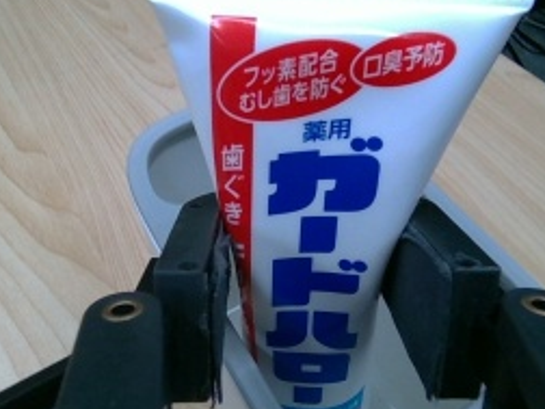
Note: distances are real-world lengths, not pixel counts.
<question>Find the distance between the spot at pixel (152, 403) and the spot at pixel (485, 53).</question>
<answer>approx. 6.0 cm</answer>
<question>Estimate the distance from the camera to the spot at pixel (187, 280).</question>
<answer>approx. 7.1 cm</answer>
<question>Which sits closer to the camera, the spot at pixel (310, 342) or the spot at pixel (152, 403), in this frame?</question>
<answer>the spot at pixel (152, 403)</answer>
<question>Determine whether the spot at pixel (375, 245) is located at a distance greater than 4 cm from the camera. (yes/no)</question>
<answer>yes</answer>
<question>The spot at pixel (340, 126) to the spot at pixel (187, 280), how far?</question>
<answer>approx. 3.2 cm</answer>
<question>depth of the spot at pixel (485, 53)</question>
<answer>approx. 6.2 cm</answer>
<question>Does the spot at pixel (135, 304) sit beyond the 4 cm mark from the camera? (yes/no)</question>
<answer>yes</answer>
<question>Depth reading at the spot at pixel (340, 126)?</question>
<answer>approx. 6.8 cm</answer>
